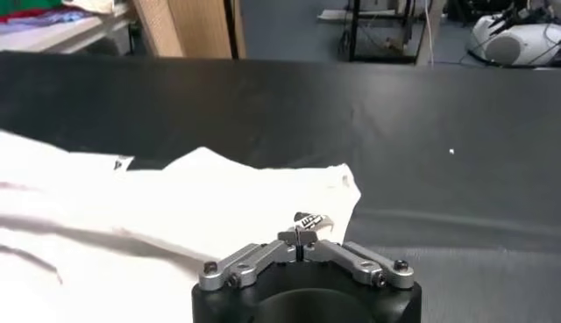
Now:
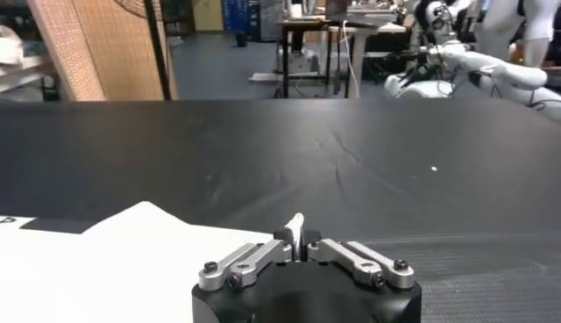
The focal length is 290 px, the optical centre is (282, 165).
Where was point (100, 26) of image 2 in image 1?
out of view
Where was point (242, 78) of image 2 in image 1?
[310, 16]
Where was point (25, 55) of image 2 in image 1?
[115, 3]
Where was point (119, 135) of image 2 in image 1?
[188, 93]
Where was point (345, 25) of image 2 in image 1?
out of view
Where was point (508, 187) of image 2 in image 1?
[522, 178]
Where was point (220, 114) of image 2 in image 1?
[271, 77]
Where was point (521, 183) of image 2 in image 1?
[539, 176]
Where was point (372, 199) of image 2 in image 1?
[383, 174]
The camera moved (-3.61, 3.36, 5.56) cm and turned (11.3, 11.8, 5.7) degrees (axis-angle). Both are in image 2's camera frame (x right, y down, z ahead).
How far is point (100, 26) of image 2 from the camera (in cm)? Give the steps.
In image 1: out of view, so can't triangulate
Depth by eye ~ 155.2 cm
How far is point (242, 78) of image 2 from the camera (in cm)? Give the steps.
In image 1: (310, 16)
Lens distortion: small
Corrected for the turn = (310, 16) rotated by (-11.3, -11.8, -5.7) degrees = (239, 83)
Shift in y = 83 - 78 = 5 px, too small to triangulate
Depth by eye ~ 349.4 cm
